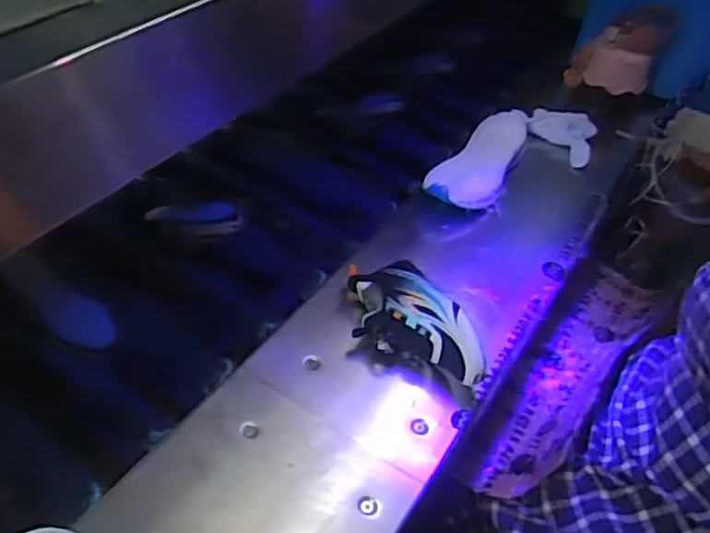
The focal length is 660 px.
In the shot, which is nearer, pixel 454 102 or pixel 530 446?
pixel 530 446

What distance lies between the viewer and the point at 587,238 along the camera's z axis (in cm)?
96.9

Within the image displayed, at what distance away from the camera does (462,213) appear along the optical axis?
967 mm

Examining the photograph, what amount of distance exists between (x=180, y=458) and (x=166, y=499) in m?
0.041

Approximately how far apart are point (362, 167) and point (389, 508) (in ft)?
2.141

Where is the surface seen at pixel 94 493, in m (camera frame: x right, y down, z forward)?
(-0.252, 0.220, 0.639)

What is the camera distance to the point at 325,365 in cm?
75.0

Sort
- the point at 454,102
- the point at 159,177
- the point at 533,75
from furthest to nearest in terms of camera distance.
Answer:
the point at 454,102 → the point at 533,75 → the point at 159,177

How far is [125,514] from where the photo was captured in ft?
1.974

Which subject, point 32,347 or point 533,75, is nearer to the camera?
point 32,347

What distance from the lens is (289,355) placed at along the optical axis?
2.446ft

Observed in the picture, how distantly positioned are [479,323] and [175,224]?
41.9cm

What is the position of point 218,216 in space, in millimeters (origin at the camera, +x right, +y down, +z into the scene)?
(-179, -66, 864)

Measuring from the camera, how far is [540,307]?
85.0cm

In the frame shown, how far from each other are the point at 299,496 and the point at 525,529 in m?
0.285

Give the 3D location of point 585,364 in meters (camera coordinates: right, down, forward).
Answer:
(0.335, 0.143, 0.960)

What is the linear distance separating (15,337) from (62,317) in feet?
0.182

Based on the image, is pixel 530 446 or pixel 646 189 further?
pixel 646 189

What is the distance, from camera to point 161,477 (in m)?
0.624

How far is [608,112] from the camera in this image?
3.898ft

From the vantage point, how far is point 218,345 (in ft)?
2.589

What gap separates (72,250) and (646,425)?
2.324 ft

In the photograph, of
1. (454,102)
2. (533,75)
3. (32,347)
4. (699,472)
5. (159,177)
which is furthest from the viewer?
(454,102)
